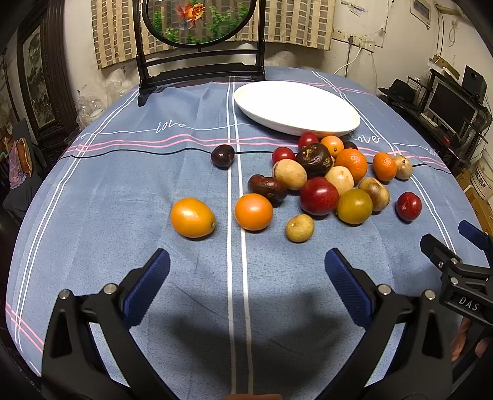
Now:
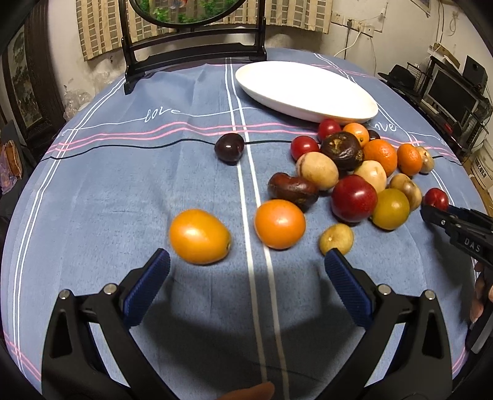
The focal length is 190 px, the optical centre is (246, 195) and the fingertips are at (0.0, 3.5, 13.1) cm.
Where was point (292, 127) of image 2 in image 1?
[278, 140]
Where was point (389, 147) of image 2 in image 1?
[358, 155]
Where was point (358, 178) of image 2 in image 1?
[322, 179]
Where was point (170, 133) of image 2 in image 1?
[176, 143]
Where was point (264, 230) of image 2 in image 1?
[240, 215]
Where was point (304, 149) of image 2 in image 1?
[282, 157]
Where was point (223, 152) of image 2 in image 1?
[217, 159]
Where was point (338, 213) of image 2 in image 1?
[305, 208]
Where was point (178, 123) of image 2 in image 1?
[184, 135]
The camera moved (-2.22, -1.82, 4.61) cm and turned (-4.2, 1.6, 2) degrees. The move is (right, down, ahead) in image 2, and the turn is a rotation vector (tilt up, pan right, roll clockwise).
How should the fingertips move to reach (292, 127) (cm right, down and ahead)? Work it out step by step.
Match in image 1: (278, 140)
Lens distortion: too large to triangulate
Depth ≈ 23.0 cm
Right of the camera ≈ 6.0 cm
Down from the camera ≈ -8.8 cm
From the fingertips = (right, down, depth) - fingertips = (6.0, -8.8, 23.0) - (0.0, 3.5, 13.1) = (6.0, -12.3, 9.9) cm
If I closed now, would that point be between the fingertips? no
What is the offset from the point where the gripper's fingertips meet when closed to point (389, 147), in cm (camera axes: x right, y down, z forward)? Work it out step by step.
Match in image 1: (358, 155)
Lens distortion: too large to triangulate
Depth ≈ 15.8 cm
Right of the camera ≈ 15.6 cm
Down from the camera ≈ -5.2 cm
From the fingertips = (right, down, depth) - fingertips = (15.6, -5.2, 15.8) - (0.0, 3.5, 13.1) = (15.6, -8.7, 2.7) cm
If I closed now, would that point be between the fingertips? no
